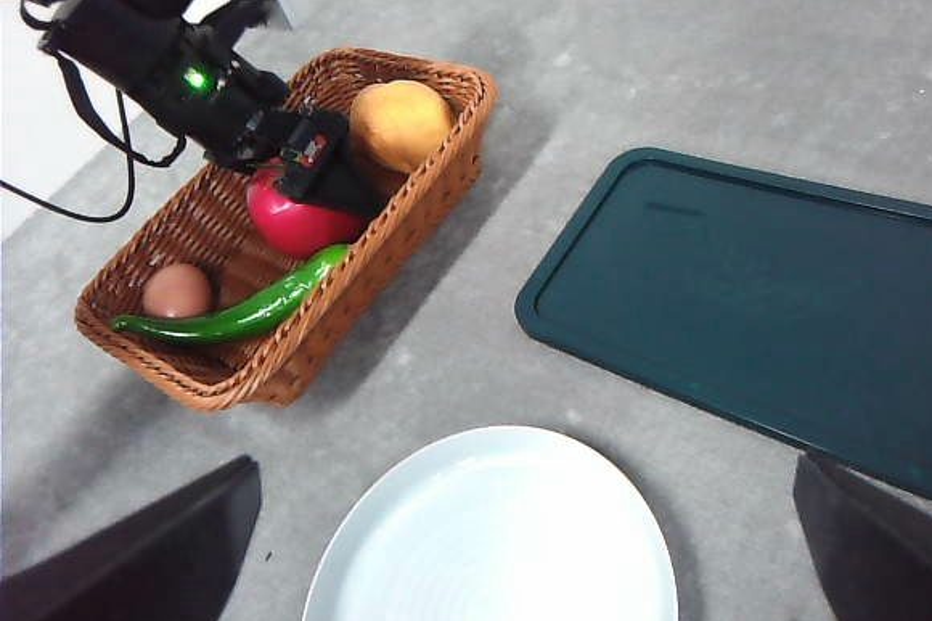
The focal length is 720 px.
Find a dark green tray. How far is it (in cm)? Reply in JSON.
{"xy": [847, 322], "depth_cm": 38.0}
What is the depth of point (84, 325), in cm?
47.1
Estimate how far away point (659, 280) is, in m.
0.432
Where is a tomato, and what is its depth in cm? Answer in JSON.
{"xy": [298, 229], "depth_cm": 47.1}
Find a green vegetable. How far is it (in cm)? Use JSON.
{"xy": [251, 317], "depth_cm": 47.0}
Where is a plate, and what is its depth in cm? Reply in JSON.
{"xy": [502, 563], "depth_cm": 36.1}
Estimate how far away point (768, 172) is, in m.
0.451
